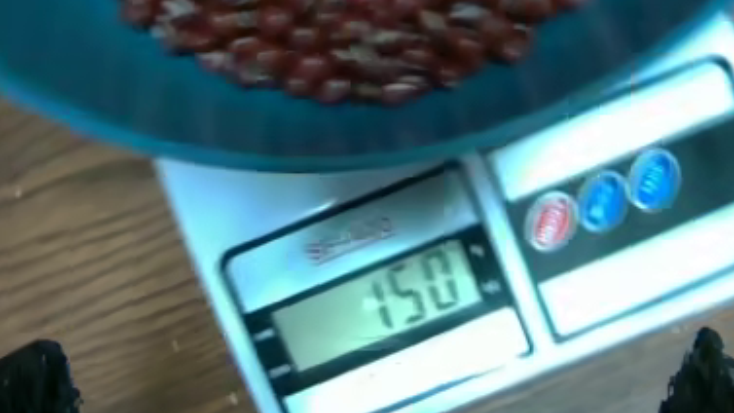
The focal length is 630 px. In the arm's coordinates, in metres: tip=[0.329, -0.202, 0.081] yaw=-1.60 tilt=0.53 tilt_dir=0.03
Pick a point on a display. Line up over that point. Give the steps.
Display: at (392, 297)
Going straight down, the gripper lands at: (387, 304)
Offset right in the picture ≈ 0.001 m
Offset up in the picture ≈ 0.002 m
Picture right, in the arm's axes = (cos(yaw), sin(yaw)) = (cos(-1.60), sin(-1.60)) = (-0.029, -1.000)
Picture up, in the arm's axes = (-sin(yaw), cos(yaw)) = (1.000, -0.029)
Move = offset right · picture right + offset up · picture up = 0.001 · (-0.029, -1.000) + 0.002 · (1.000, -0.029) = (0.002, -0.001) m
Goal = tip + move = (0.329, -0.202) + (0.002, -0.001) = (0.331, -0.203) m
Length of the move = √(0.002² + (-0.001)²) = 0.002 m
Lined up to begin with (within 0.02 m)? 0.002 < 0.02, so yes
